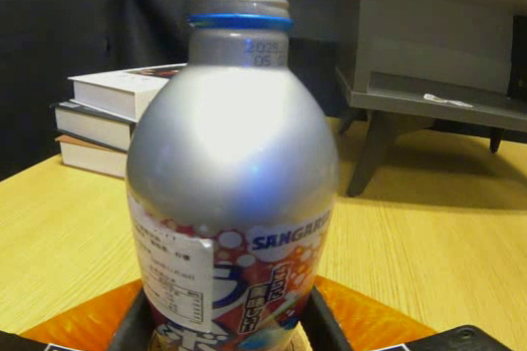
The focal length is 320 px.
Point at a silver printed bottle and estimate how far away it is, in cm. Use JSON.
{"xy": [232, 153], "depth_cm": 7.3}
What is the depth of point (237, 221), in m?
0.072
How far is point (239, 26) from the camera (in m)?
0.079
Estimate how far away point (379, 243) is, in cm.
25.7
